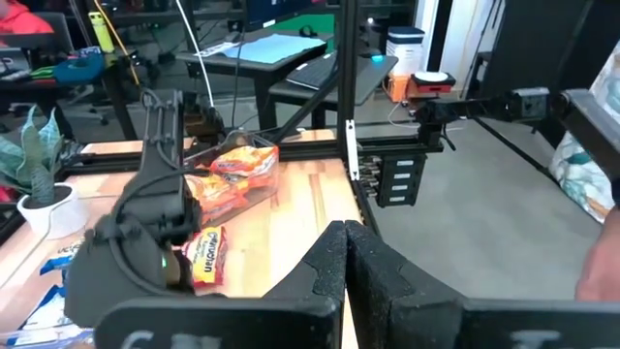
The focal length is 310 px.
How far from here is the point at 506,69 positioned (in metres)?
2.80

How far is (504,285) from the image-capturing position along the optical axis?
149.4 centimetres

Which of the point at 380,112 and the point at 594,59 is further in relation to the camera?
the point at 380,112

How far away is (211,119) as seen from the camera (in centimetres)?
74.4

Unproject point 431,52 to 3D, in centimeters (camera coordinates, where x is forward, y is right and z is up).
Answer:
(300.5, 114.4, 120.2)

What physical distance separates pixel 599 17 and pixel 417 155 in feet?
7.58

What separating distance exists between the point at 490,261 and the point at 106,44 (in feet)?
9.59

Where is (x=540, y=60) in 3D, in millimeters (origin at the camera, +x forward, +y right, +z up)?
(2532, 1856, 955)

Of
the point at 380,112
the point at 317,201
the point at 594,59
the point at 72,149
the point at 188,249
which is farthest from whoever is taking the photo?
the point at 380,112

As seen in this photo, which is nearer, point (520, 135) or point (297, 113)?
point (297, 113)

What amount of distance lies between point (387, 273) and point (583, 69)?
2.99 m

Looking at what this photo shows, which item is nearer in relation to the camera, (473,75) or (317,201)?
(317,201)

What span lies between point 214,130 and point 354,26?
15.98 inches

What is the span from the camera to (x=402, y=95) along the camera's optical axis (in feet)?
11.04

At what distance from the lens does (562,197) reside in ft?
6.76

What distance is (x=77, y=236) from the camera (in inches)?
25.02

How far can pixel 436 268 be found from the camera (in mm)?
1587

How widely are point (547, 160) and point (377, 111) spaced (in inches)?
60.63

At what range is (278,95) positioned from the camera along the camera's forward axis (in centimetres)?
115.6

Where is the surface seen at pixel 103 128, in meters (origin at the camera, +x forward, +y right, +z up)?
(2.953, -1.992, 0.467)

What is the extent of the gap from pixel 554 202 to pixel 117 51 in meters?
3.19

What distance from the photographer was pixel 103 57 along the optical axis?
2.09 meters

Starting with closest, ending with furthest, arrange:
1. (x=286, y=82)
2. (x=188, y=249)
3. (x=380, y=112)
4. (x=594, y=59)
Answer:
1. (x=188, y=249)
2. (x=286, y=82)
3. (x=594, y=59)
4. (x=380, y=112)
